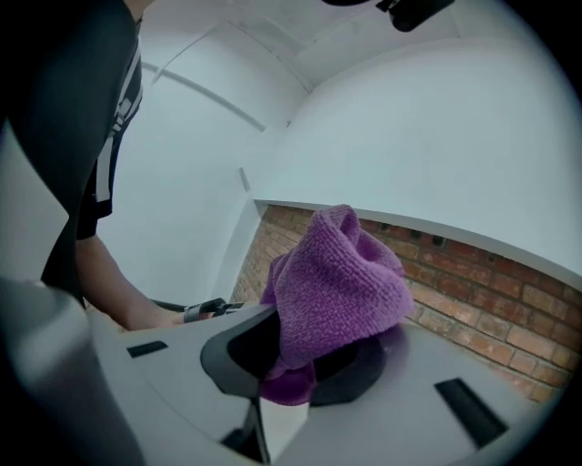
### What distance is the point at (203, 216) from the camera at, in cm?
Roughly 104.4 cm.

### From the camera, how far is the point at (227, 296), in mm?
Roughly 1253 mm.

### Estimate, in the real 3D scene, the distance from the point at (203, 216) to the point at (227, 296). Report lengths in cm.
The distance is about 81.4 cm.

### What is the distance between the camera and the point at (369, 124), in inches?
Around 18.3 in.

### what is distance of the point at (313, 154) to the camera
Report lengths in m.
Estimated at 0.710 m.

